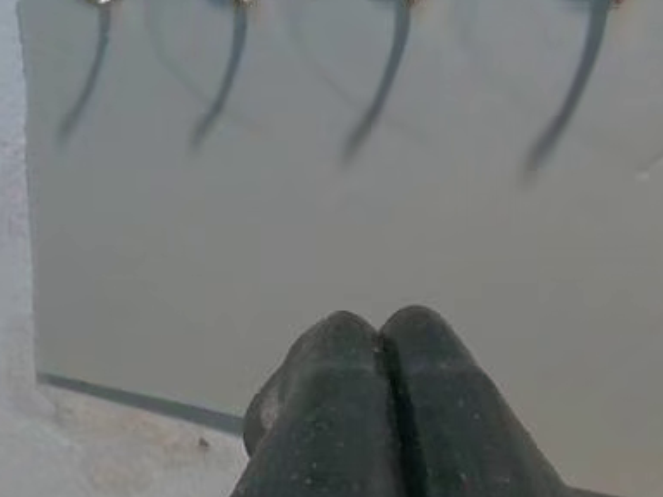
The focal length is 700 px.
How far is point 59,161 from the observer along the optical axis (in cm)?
29.5

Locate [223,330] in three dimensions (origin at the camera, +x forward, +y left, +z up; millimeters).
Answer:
(277, 44, -33)

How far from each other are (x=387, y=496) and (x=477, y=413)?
0.01 meters

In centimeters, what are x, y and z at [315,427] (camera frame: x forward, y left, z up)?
(6.6, 0.2, -1.7)

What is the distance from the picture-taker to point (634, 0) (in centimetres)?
20.9

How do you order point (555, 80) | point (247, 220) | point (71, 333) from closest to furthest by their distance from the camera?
point (555, 80), point (247, 220), point (71, 333)

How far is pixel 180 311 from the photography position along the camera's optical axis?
11.15 inches

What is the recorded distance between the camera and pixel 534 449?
69 millimetres

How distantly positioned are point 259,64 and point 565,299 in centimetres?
13.4

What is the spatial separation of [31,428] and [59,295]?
7.4 cm

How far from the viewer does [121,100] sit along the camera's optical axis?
0.28 metres

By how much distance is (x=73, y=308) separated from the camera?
1.000 ft

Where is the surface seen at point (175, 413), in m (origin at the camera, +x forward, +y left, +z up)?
(0.295, 0.068, -0.072)

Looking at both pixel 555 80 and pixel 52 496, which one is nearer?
pixel 555 80

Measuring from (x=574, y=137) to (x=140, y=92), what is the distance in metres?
0.16

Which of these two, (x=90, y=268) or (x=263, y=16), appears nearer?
(x=263, y=16)

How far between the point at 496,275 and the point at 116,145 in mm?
159

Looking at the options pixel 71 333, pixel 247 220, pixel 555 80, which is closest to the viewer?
pixel 555 80

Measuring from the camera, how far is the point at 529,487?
6.2cm

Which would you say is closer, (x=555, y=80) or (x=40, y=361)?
(x=555, y=80)

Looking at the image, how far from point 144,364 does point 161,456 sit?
0.142 ft

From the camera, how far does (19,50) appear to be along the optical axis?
0.968 ft

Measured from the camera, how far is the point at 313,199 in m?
0.25
